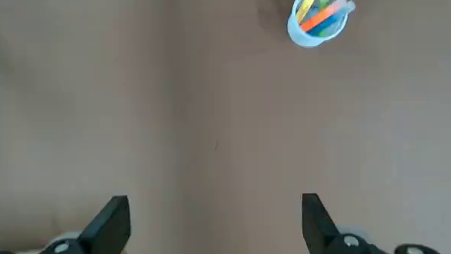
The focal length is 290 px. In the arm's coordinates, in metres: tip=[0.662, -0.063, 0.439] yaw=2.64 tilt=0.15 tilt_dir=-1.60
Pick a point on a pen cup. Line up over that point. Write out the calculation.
Pen cup: at (317, 20)
Where the gripper would land: (245, 123)
Offset right in the picture ≈ 0.129 m
Offset up in the picture ≈ 0.183 m
Picture right, in the arm's axes = (cos(yaw), sin(yaw)) = (cos(2.64), sin(2.64)) = (-0.877, 0.481)
Picture up, in the arm's axes = (-sin(yaw), cos(yaw)) = (-0.481, -0.877)
Move = offset right × picture right + offset up × picture up = 0.129 × (-0.877, 0.481) + 0.183 × (-0.481, -0.877) = (-0.201, -0.098) m
New position = tip + move = (0.662, -0.063) + (-0.201, -0.098) = (0.461, -0.161) m
Length of the move = √((-0.201)² + (-0.098)²) = 0.224 m
Lined up before the move (within 0.02 m)? 0.224 ≥ 0.02, so no
